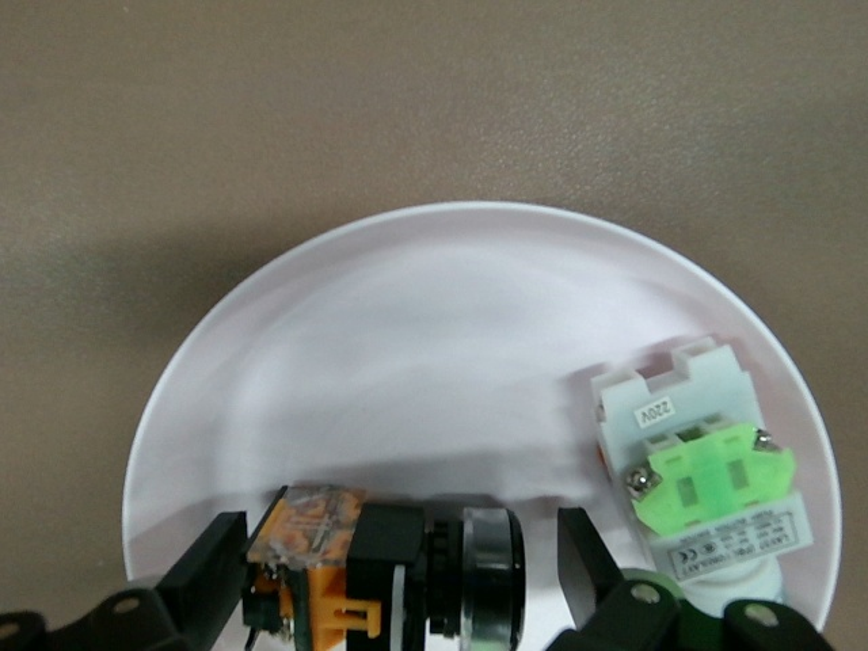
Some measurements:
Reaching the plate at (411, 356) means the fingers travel 0.004 meters right, 0.054 meters up and 0.016 meters back.
